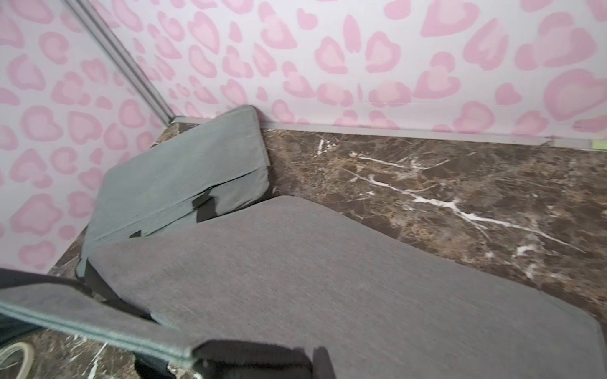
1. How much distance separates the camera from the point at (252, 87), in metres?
about 0.627 m
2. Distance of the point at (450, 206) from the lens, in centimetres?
about 40.0 cm
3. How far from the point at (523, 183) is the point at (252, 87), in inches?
about 20.6 in
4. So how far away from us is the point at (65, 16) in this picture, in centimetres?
about 63.2 cm
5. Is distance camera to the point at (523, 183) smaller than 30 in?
yes
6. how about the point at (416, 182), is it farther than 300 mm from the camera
yes
